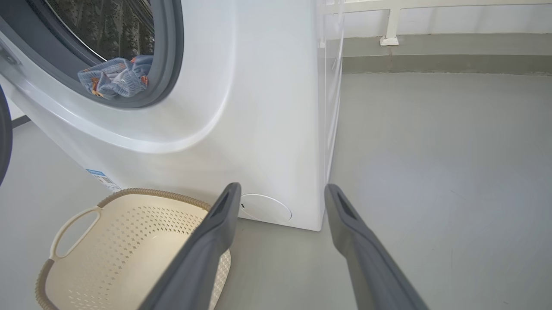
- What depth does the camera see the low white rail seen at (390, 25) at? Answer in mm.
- 788 mm
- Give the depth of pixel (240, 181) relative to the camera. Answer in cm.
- 36.0 cm
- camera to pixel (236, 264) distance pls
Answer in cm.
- 42.5 cm
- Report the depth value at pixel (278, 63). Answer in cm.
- 19.5 cm
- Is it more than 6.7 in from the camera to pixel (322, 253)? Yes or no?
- yes
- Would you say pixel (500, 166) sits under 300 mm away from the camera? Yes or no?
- no
